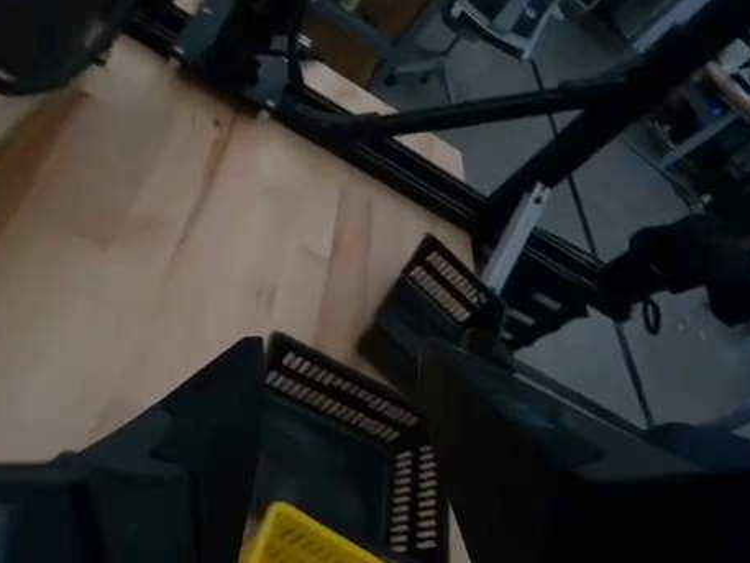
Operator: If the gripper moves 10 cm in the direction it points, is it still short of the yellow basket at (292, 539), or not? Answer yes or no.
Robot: yes
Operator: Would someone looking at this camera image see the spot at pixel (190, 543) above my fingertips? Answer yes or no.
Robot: no
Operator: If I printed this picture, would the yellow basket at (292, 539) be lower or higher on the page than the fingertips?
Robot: lower
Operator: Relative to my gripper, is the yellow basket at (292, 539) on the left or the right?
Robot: left
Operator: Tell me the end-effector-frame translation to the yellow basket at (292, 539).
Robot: 1.4 cm left / 19.5 cm down / 13.9 cm forward
